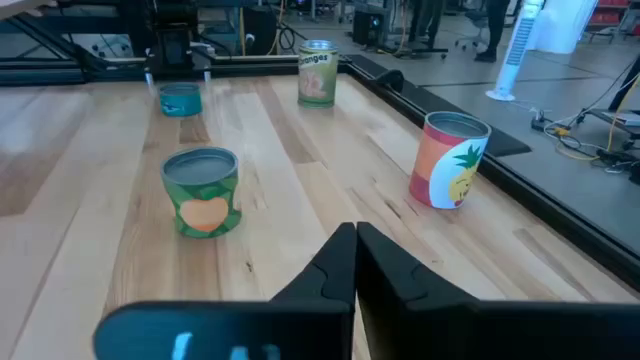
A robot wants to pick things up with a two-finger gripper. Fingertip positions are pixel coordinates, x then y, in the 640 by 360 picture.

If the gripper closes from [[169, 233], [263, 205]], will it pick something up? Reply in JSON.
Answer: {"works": false, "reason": "slips"}

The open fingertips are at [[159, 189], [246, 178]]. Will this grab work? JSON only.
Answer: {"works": true}

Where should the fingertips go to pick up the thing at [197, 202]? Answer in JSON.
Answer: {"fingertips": [[155, 204], [251, 188]]}

